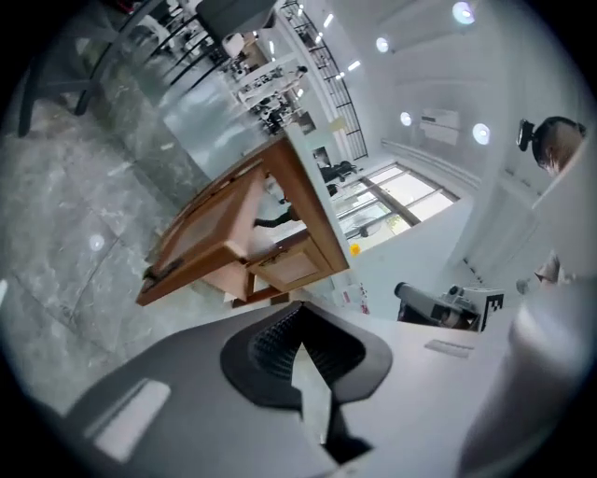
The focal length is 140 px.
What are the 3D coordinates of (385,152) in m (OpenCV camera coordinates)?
(3.828, -3.769, 5.215)

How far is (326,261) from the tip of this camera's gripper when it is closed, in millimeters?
470

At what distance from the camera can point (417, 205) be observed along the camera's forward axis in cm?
336.7

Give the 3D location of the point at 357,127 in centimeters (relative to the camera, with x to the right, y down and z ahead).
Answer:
(238.4, -454.0, 476.4)

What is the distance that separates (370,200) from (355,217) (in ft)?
2.861

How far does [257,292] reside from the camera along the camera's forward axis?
75.5 cm

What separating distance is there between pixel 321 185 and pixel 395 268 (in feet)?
9.989

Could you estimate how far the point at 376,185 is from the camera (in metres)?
4.561

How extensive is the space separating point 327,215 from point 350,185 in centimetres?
561.9

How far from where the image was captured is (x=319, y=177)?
31.2 centimetres

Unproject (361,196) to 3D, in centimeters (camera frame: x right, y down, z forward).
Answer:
(216.5, -142.0, 466.8)

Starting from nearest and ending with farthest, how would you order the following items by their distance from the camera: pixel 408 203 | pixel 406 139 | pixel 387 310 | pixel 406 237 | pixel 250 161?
pixel 250 161, pixel 387 310, pixel 406 237, pixel 408 203, pixel 406 139

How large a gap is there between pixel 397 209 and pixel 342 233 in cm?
424.2

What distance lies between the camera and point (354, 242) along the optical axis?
3742mm

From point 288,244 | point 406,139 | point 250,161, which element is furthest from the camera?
point 406,139

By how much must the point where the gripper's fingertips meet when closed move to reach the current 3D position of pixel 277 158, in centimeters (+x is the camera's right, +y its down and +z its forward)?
(-5.7, -22.4, 17.2)

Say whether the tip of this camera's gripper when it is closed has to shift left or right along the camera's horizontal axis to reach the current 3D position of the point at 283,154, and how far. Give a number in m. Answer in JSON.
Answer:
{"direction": "left", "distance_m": 0.045}

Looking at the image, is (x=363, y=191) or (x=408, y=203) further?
(x=363, y=191)

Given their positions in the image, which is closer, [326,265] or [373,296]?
[326,265]

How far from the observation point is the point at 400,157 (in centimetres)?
459.1

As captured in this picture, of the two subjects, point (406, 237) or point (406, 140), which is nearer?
point (406, 237)

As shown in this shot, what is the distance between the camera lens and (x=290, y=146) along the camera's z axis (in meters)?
0.267

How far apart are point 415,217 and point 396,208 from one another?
25.07 inches

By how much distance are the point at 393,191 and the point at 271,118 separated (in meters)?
4.559

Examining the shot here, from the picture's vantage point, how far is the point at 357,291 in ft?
6.912

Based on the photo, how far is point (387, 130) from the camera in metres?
4.666

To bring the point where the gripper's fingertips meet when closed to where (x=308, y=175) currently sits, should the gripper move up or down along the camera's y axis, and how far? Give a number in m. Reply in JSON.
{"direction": "up", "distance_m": 0.197}
